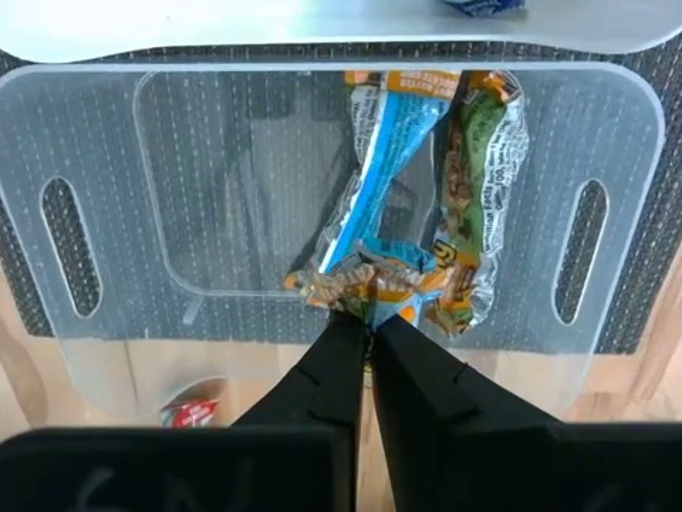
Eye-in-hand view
measured distance the blue-and-orange bar at pixel [380, 169] to the spot at [264, 322]: 126 millimeters
measured distance the spot at [333, 370] to the spot at [148, 346]: 237 millimeters
measured distance the spot at [223, 53] to the spot at [490, 367]: 224 millimeters
measured distance the spot at [115, 127] to the spot at [556, 414]: 304 millimeters
the blue-and-orange bar at pixel [380, 169] distance from viewpoint: 180 millimeters
lens-to-spot at [556, 414] distance: 298 millimeters
